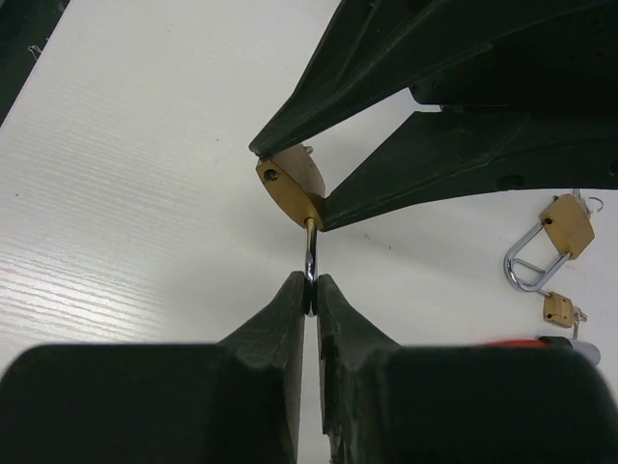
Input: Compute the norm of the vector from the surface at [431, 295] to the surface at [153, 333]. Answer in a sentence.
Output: The vector from the surface at [431, 295] to the surface at [153, 333] has a length of 224 mm.
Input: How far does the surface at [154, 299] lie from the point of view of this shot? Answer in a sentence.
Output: From where the picture was taken, the surface at [154, 299] is about 253 mm away.
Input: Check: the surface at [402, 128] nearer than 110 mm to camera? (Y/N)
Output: N
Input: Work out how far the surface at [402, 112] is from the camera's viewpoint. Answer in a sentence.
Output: The surface at [402, 112] sits 354 mm from the camera.
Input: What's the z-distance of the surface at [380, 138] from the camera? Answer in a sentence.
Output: Seen from the camera, the surface at [380, 138] lies at a depth of 340 mm.
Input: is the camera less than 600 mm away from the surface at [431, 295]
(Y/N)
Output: Y
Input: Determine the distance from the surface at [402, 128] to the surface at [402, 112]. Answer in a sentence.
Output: The surface at [402, 128] and the surface at [402, 112] sit about 197 mm from each other.
